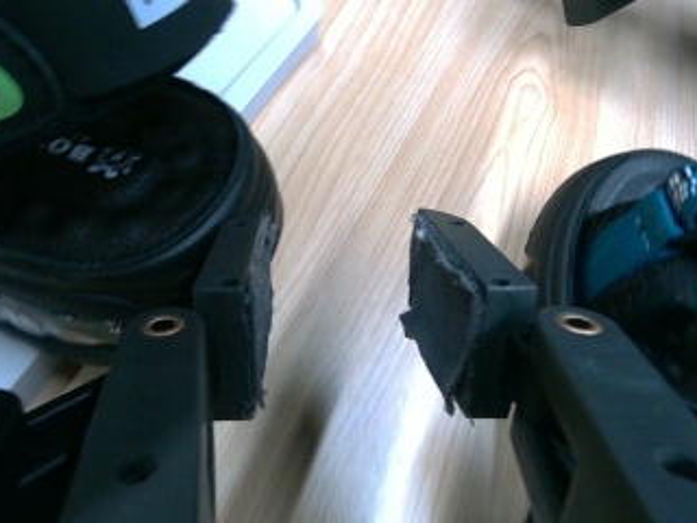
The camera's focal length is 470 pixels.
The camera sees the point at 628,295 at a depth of 4.9 in.
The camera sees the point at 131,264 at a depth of 3.9 in.
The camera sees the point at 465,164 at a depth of 7.6 in.
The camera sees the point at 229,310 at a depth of 3.0 in.
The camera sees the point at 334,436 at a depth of 4.9 in.
